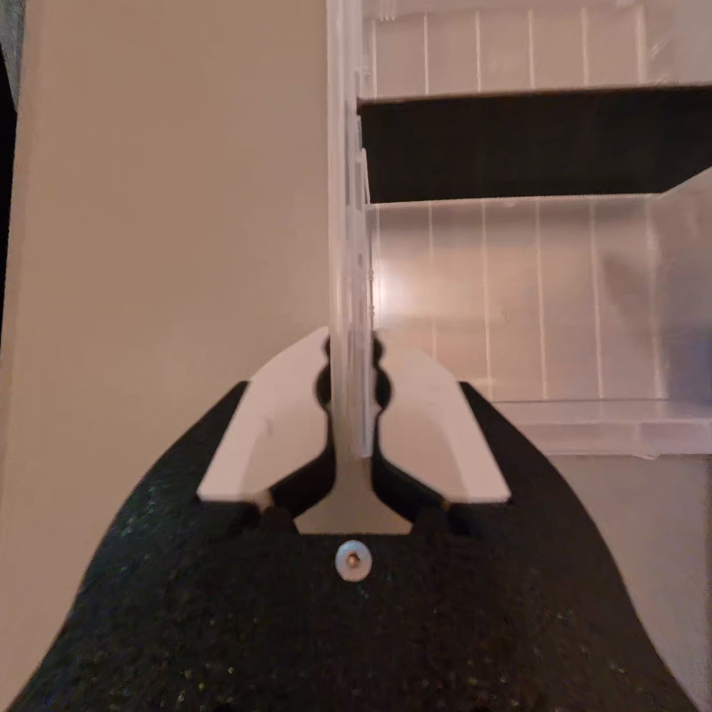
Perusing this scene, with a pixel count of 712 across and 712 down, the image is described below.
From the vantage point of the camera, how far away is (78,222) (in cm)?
20.7

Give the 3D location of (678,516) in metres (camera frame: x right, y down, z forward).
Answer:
(0.200, 0.099, 0.185)

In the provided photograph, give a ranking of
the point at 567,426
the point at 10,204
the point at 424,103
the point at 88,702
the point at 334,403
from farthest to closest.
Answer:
the point at 10,204 → the point at 567,426 → the point at 424,103 → the point at 334,403 → the point at 88,702

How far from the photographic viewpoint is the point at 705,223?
0.628ft

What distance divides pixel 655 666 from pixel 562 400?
17.5 centimetres

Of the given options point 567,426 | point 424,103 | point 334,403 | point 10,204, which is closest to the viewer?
point 334,403

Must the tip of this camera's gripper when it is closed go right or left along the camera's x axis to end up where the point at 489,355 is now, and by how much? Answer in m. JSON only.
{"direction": "right", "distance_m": 0.087}

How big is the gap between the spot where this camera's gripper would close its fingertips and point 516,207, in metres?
0.147

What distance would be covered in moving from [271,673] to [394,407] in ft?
0.187

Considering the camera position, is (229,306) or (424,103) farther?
(229,306)

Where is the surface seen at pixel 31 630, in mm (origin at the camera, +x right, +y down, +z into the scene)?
(-214, 181, 197)

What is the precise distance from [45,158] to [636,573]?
1.563ft

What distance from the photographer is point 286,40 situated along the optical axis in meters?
0.206

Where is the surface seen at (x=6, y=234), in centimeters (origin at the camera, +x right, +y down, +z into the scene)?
(-24.9, -8.7, 21.3)

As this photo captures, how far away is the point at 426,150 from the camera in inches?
5.86

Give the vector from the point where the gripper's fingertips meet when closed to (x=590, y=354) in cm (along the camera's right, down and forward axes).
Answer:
(15.1, 1.0, 4.8)

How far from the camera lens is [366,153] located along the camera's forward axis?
0.149m

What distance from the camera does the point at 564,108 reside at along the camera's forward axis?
12.6 centimetres

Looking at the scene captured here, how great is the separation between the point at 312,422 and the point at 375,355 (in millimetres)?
46

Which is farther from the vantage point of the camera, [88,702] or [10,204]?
[10,204]

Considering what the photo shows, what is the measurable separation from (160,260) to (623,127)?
268 mm

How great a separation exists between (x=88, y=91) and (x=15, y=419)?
0.232 metres

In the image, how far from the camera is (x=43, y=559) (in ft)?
0.651

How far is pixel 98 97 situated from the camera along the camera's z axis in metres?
0.209

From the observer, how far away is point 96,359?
20.3 centimetres

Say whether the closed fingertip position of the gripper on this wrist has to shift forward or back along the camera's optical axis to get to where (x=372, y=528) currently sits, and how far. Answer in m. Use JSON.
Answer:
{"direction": "forward", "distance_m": 0.049}

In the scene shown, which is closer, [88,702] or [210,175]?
[88,702]
